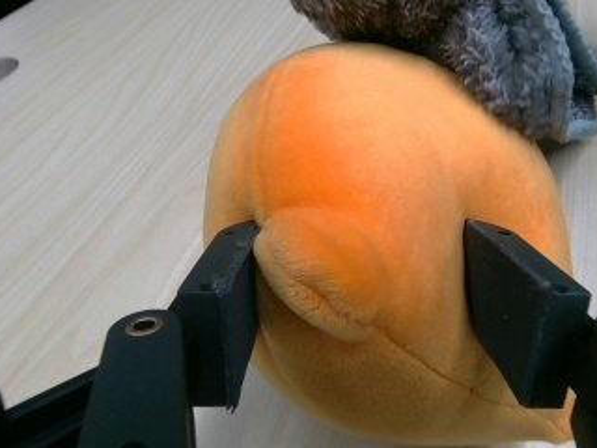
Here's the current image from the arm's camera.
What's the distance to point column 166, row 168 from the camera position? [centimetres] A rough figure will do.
26cm

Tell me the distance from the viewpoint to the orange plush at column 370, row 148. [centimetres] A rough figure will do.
9cm

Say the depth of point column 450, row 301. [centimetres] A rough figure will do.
9cm

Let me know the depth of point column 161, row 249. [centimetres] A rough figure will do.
22cm

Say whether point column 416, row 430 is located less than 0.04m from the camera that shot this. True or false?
false

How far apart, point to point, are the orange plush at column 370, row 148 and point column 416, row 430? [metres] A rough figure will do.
0.06m

